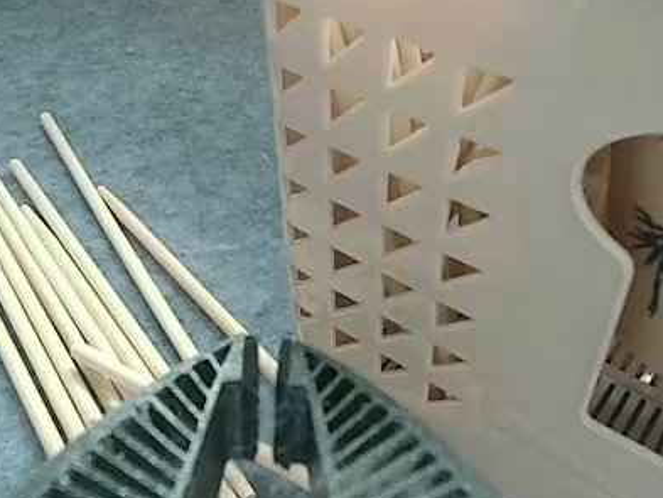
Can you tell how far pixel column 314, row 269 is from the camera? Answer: approximately 20.3 cm
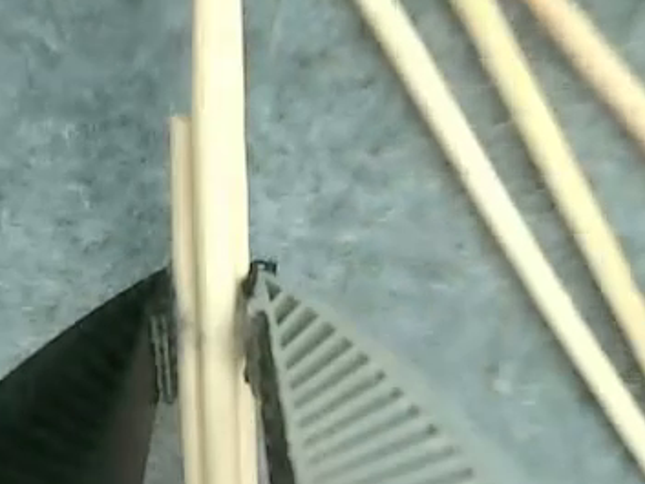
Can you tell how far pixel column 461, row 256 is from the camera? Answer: approximately 16.1 cm
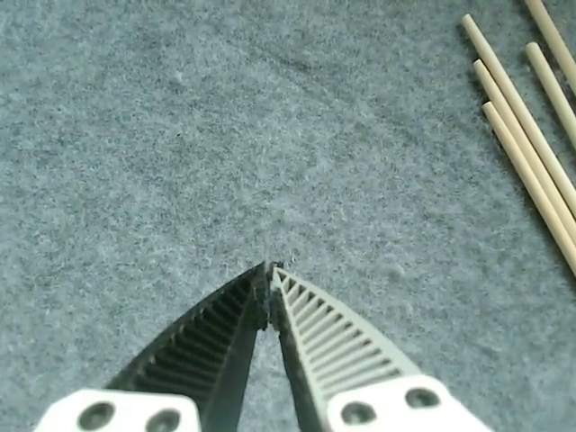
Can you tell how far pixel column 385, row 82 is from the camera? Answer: approximately 18.9 cm
